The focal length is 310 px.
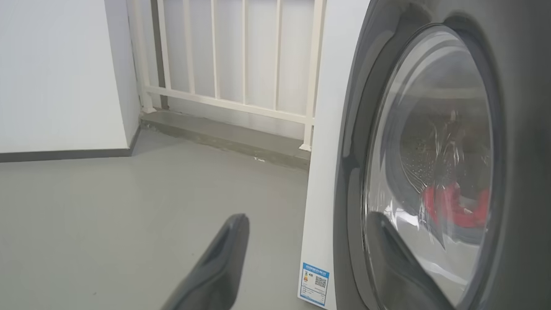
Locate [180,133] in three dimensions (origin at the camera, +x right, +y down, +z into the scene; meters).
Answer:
(-0.515, -0.112, 1.715)

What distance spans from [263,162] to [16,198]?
3.222 feet

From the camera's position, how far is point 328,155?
1.785 ft

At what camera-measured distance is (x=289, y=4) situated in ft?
3.982

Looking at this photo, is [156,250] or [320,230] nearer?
[320,230]

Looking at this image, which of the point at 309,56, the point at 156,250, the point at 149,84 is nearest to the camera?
the point at 156,250

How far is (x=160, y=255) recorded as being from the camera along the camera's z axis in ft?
2.902

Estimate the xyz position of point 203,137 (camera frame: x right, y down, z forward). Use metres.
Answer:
(-0.374, -0.088, 1.639)

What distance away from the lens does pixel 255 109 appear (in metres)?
1.453

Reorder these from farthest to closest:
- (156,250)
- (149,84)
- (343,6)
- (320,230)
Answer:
(149,84) → (156,250) → (320,230) → (343,6)

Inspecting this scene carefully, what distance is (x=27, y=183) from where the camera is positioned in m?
1.296

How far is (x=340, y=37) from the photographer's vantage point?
1.548 ft

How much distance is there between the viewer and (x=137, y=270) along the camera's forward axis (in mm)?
827

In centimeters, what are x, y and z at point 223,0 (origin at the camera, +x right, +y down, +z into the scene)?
(-22.2, -67.1, 136.0)

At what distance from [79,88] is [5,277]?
928 millimetres

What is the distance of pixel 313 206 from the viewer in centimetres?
60.2

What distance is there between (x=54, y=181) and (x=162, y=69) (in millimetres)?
752

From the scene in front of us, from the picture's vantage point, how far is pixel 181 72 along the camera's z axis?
1.642 meters

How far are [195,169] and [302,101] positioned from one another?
1.904 feet

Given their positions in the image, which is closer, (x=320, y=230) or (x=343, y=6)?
(x=343, y=6)

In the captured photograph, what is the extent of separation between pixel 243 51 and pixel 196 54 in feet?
0.996

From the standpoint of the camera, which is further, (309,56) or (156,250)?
(309,56)

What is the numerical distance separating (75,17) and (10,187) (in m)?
0.749
